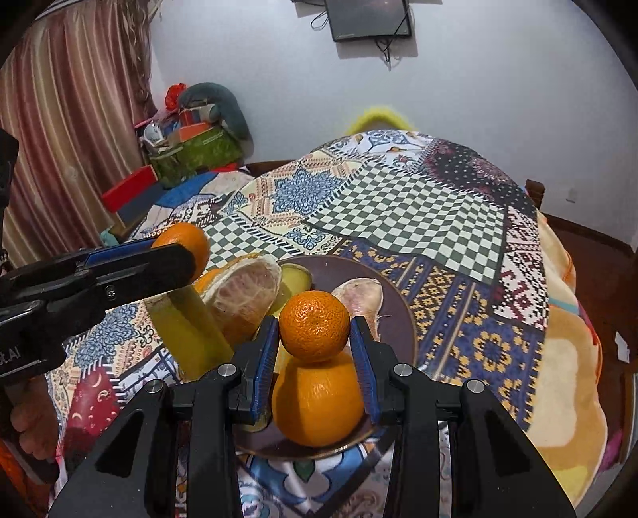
**farther from camera: the spot at [173, 311] or the spot at [361, 178]?**
spot at [361, 178]

**distance camera the spot at [109, 349]
Answer in mm. No need to be exact.**
206

**Which is the far one, the spot at [345, 73] or the spot at [303, 99]?**
spot at [303, 99]

**Can you tell how far the spot at [316, 456] is from the camera? Answer in mm. No need to be exact.**
119

**Distance, the spot at [316, 456] to the spot at [109, 349]? Answer in mm. No need to be exact.**
258

**Say the depth of the spot at [220, 316]. Answer in mm. No need to be exact.**
165

**how far away is the spot at [173, 311] from the spot at [345, 73]
Answer in mm. No need to be exact.**
1394

